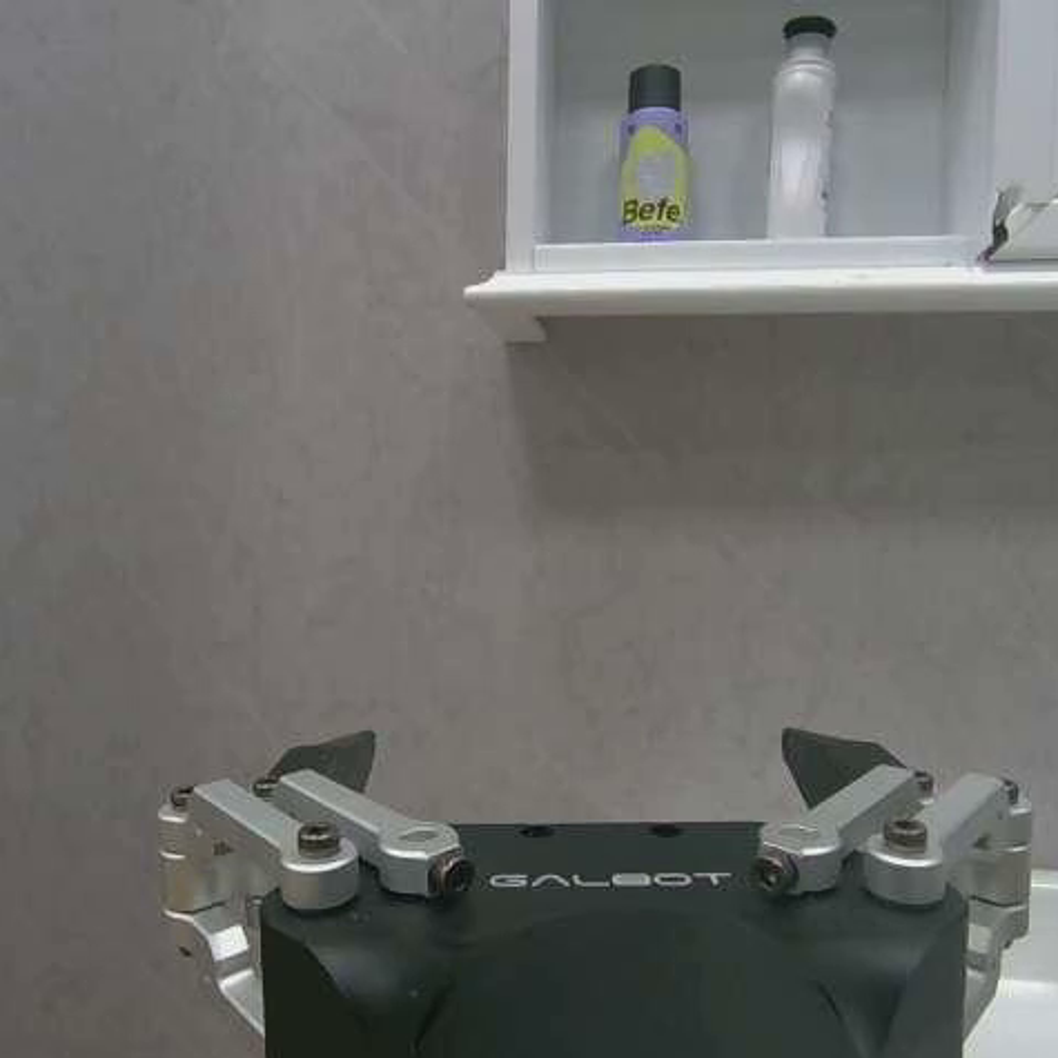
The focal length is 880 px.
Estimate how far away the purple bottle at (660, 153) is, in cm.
54.2
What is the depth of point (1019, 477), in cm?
58.8
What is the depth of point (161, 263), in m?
0.671
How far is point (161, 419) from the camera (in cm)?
67.8
